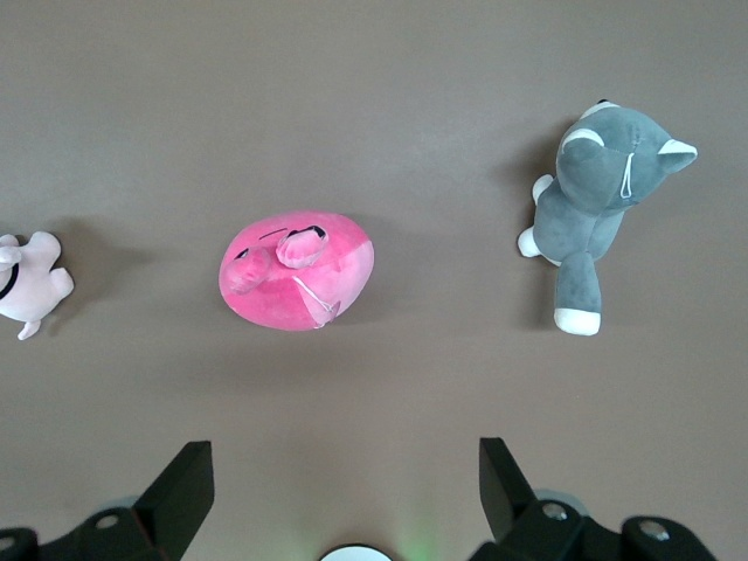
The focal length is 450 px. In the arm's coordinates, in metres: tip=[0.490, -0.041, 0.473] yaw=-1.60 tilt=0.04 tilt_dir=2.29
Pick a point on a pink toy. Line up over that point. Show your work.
Pink toy: at (295, 269)
Going straight down, the gripper lands at: (375, 276)
Offset right in the picture ≈ -0.080 m
Offset up in the picture ≈ 0.030 m
Picture right, in the arm's axes = (cos(yaw), sin(yaw)) = (cos(-1.60), sin(-1.60)) = (-0.029, -1.000)
Picture up, in the arm's axes = (-sin(yaw), cos(yaw)) = (1.000, -0.029)
Move = offset right × picture right + offset up × picture up = -0.080 × (-0.029, -1.000) + 0.030 × (1.000, -0.029) = (0.032, 0.079) m
Goal = tip + move = (0.490, -0.041) + (0.032, 0.079) = (0.522, 0.038) m
Length of the move = √(0.032² + 0.079²) = 0.085 m
Lined up before moving (within 0.02 m)? 0.085 ≥ 0.02, so no
